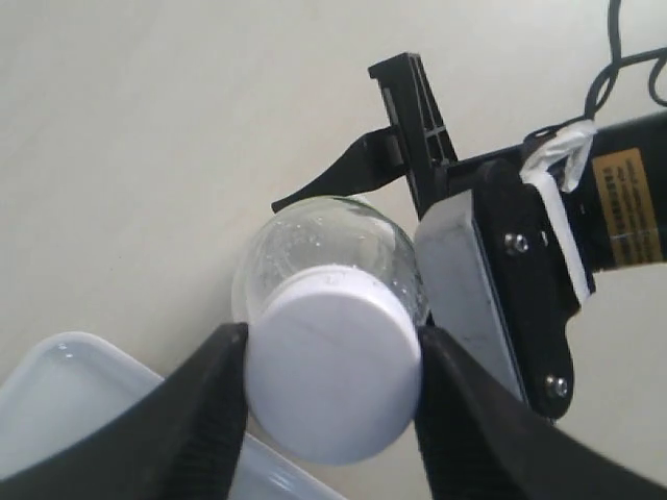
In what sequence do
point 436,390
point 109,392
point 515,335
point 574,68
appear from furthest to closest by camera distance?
point 574,68
point 109,392
point 515,335
point 436,390

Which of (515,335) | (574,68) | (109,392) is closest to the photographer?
(515,335)

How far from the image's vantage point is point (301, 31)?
360 millimetres

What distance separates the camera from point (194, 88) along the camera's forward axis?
34.5 cm

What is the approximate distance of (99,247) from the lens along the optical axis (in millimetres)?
325

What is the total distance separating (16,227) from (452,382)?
1.025 feet

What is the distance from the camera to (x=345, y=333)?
10.7 cm

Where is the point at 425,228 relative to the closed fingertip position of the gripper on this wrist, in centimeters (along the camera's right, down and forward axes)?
(3.0, -3.1, 5.0)

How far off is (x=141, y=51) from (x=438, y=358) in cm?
31.5

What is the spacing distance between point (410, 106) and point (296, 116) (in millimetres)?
154

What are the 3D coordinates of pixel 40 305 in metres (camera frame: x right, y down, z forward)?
(-0.177, 0.048, 0.315)

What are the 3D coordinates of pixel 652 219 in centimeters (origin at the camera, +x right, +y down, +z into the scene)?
(11.8, -0.3, 19.0)

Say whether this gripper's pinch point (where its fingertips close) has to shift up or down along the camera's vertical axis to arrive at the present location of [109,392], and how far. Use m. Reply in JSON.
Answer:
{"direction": "down", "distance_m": 0.070}

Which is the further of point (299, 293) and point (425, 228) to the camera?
point (425, 228)

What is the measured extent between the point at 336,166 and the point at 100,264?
180 millimetres

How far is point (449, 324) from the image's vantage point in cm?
16.9

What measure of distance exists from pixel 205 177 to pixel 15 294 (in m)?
0.133

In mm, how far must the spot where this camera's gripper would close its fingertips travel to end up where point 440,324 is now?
62

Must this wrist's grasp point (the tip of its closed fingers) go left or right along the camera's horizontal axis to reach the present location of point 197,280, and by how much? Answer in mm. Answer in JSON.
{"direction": "left", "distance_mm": 88}

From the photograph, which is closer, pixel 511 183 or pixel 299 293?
pixel 299 293

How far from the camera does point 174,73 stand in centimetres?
34.4

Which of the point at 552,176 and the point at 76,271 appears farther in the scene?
the point at 76,271

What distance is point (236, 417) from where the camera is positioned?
4.15 inches

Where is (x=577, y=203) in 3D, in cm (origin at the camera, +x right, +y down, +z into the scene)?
(9.6, -0.9, 20.1)

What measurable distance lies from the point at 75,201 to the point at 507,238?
0.273 meters

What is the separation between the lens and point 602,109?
37.9 centimetres

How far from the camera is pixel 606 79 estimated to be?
1.259 ft
